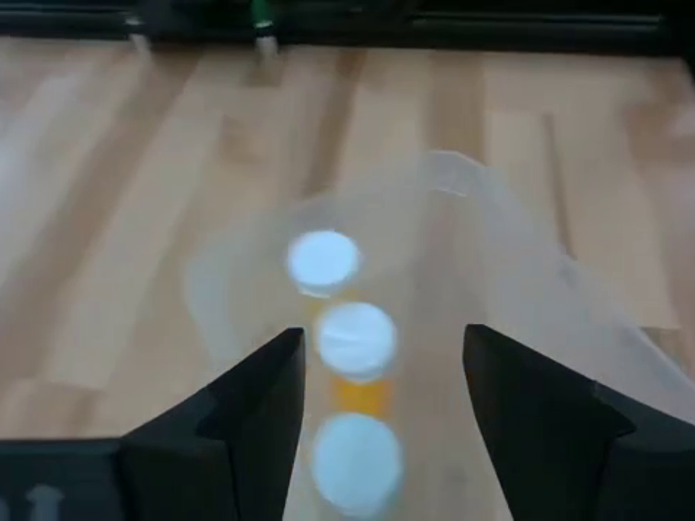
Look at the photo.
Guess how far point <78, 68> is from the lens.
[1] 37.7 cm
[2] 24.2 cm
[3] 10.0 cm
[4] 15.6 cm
[1] 37.7 cm
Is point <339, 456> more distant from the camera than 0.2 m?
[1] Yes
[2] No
[2] No
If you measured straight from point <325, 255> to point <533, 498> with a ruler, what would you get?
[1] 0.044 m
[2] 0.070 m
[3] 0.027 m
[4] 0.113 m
[4] 0.113 m
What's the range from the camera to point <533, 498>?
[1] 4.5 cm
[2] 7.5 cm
[2] 7.5 cm
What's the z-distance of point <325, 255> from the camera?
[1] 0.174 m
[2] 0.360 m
[1] 0.174 m
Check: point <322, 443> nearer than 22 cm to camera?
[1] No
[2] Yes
[2] Yes
